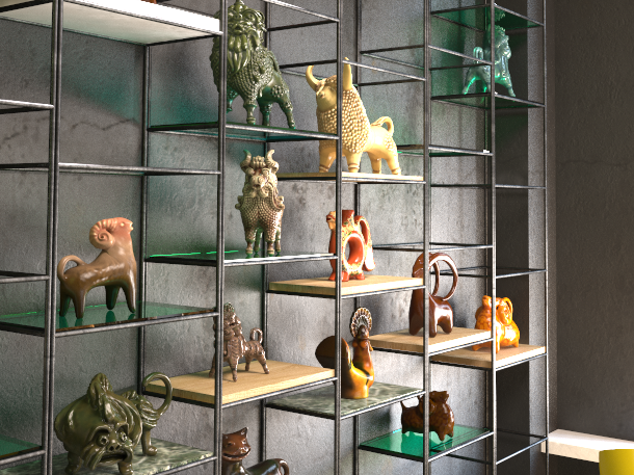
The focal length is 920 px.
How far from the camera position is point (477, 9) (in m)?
3.49

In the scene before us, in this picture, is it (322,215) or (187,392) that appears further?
(322,215)

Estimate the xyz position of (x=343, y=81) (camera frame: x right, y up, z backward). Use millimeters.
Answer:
(79, 463, -2708)

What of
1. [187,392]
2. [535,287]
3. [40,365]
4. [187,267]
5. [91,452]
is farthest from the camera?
[535,287]

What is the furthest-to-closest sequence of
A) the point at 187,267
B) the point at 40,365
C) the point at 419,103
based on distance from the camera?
the point at 419,103 > the point at 187,267 > the point at 40,365

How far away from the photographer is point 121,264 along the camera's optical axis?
206cm

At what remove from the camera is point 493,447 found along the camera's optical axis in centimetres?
344

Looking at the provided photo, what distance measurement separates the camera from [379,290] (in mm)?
2801

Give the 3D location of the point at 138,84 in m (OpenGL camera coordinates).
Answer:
(-0.46, 0.39, -2.33)

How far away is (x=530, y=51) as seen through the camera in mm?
3888

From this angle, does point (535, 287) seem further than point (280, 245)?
Yes

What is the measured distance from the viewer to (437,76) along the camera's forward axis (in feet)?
11.8

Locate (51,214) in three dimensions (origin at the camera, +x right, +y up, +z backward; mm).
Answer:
(-523, 45, -1793)

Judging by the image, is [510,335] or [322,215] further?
[510,335]

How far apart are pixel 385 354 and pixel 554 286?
3.74 ft

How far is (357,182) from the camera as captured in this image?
3147 mm

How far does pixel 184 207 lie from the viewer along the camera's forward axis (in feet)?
8.15

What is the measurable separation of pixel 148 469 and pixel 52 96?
2.79ft

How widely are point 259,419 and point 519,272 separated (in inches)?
52.1

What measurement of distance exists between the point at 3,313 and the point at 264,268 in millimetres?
908

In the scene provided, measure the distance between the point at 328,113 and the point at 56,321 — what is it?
1.13 meters

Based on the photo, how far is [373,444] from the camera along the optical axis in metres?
3.21

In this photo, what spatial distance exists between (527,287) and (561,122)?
0.77 meters
